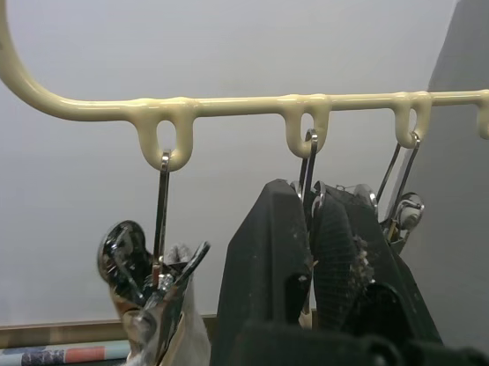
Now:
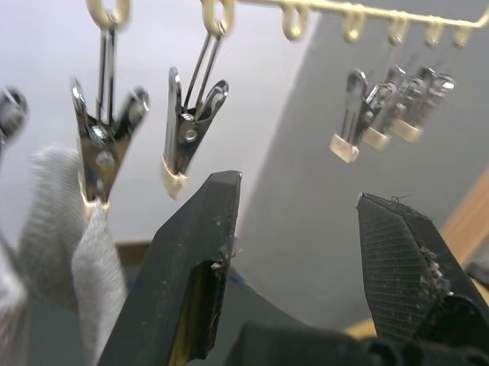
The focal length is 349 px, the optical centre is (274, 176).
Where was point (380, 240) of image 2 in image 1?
on the gripper
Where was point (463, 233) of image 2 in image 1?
out of view
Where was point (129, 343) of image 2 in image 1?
on the gripper
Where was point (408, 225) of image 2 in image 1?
on the gripper
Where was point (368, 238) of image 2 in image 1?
on the gripper
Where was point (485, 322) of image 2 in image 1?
on the gripper
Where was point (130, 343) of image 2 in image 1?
on the gripper
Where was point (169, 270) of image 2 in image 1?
on the gripper
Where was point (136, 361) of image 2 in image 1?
on the gripper
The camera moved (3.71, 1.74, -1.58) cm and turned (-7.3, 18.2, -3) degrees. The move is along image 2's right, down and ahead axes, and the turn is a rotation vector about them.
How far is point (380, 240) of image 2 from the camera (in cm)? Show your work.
Match in image 1: it moves with the camera, so can't triangulate
Depth by eye ~ 8.6 cm
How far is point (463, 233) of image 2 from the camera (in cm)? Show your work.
Match in image 1: out of view, so can't triangulate
Depth by eye ~ 47.8 cm
